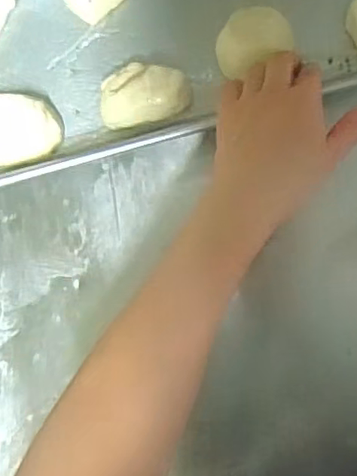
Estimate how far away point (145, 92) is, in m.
0.459
